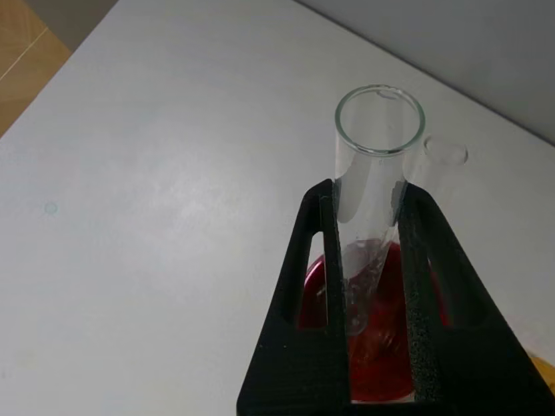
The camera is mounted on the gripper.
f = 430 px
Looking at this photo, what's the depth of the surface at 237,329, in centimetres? Around 30.7 centimetres
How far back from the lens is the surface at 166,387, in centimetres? Around 30.2 centimetres
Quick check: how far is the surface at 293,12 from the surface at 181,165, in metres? Around 0.162 metres
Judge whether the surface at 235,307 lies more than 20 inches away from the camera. Nope
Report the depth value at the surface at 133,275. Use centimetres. Around 32.2 centimetres
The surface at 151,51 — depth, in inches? Around 14.4 inches
